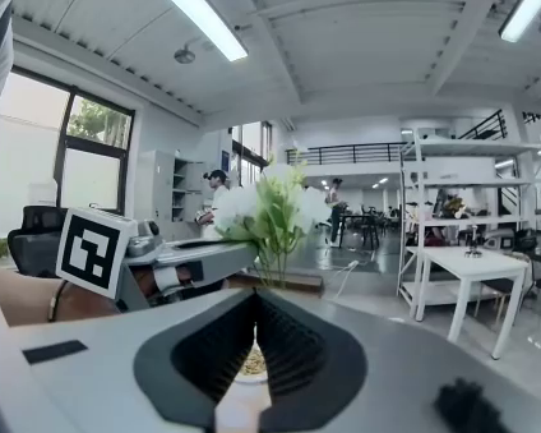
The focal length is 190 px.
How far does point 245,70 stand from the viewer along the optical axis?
199.4cm

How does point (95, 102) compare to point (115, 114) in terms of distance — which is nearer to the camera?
point (95, 102)

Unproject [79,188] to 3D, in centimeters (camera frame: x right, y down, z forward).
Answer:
(-233.5, -28.0, 173.0)

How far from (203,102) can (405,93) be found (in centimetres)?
306.0

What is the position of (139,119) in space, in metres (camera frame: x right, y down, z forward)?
(-1.832, -1.326, 2.144)

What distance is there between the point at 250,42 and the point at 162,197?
6.746 ft

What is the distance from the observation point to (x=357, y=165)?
4.388 metres

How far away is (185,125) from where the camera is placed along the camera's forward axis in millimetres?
2875

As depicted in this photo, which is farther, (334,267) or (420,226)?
(334,267)

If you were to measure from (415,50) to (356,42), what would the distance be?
0.715m

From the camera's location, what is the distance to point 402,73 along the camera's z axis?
182.1 cm

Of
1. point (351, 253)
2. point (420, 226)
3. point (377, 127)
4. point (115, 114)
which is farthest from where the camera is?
point (377, 127)

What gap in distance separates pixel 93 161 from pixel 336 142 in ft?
15.560

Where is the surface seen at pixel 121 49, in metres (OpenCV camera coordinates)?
(-1.641, -1.815, 1.307)

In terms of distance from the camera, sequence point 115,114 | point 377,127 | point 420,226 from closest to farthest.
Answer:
point 420,226, point 115,114, point 377,127

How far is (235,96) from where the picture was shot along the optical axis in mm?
2585

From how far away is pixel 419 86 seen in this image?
1.948 metres

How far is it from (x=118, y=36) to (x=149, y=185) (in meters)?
1.732

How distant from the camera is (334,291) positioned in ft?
8.278

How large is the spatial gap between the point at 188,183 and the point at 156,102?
1.289m

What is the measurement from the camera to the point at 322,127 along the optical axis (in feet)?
14.419

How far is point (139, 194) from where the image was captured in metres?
2.117

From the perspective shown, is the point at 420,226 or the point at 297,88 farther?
the point at 297,88
